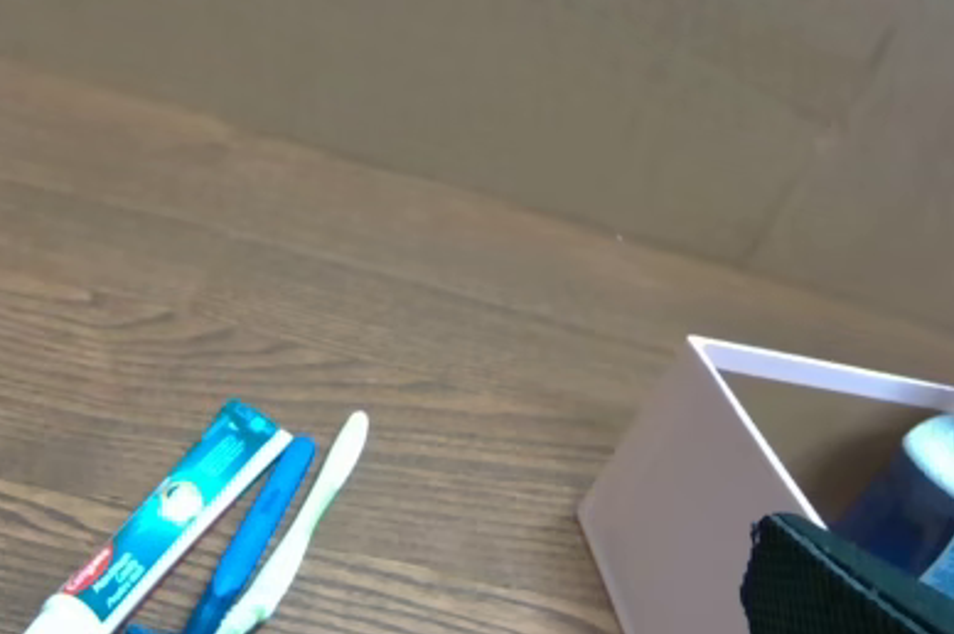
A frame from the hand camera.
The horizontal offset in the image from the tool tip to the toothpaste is 0.05 meters to the left.
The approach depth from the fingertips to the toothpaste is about 0.18 meters.
